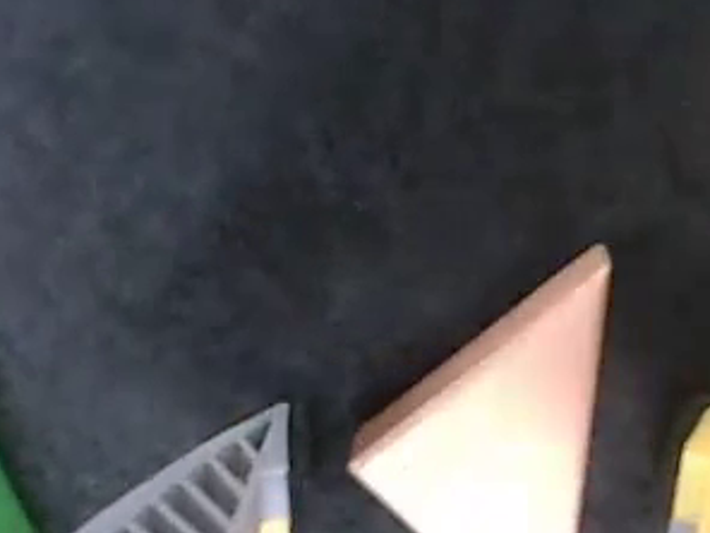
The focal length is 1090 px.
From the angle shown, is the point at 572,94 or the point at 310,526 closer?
the point at 572,94

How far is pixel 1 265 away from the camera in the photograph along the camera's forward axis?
115mm

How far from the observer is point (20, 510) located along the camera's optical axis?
12.4 cm

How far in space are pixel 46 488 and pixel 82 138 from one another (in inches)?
1.65

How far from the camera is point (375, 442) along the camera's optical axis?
116 millimetres

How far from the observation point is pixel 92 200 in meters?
0.11

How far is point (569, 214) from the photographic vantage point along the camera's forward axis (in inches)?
4.19

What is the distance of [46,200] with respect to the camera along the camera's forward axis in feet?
0.36

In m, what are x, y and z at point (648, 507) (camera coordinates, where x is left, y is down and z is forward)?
(-0.032, 0.026, 0.117)

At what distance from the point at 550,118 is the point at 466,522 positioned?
45 millimetres

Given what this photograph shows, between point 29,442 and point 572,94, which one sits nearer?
point 572,94

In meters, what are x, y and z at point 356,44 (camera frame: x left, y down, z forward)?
(0.000, -0.021, 0.102)

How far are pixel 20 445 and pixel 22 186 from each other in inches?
1.21

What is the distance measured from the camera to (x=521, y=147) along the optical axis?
104mm

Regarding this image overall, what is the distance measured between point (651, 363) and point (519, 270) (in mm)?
17

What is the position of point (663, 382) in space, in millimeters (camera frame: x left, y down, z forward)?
(-32, 12, 112)

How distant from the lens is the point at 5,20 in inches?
4.14

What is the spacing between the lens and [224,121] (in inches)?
4.18

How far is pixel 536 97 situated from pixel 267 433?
45 mm

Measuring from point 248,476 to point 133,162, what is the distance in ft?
0.11
